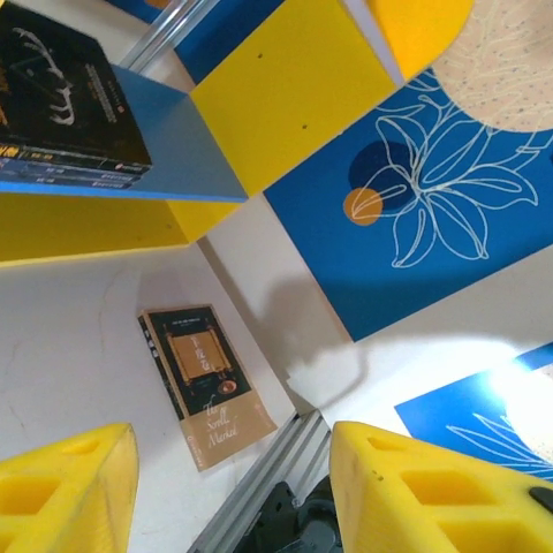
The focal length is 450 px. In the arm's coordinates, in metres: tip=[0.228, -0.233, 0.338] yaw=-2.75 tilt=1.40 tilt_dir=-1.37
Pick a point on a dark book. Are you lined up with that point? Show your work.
Dark book: pixel (35, 95)
Spot straight below the gripper: left of the picture
Error right in the picture ≈ -0.079 m, ignoring height (the point only appears right of the landing spot because of the viewpoint)
Error up in the picture ≈ 0.300 m
Picture right, in the arm's axes = (cos(yaw), sin(yaw)) = (cos(-2.75), sin(-2.75)) = (-0.924, -0.382)
Picture up, in the arm's axes = (-sin(yaw), cos(yaw)) = (0.382, -0.924)
Move = error right · picture right + error up · picture up = -0.079 · (-0.924, -0.382) + 0.300 · (0.382, -0.924) = (0.188, -0.247) m
Goal = tip + move = (0.228, -0.233) + (0.188, -0.247) = (0.416, -0.480) m
Distance to move = √(0.188² + (-0.247)²) = 0.310 m
Lined up (within 0.02 m)? 0.310 ≥ 0.02, so no
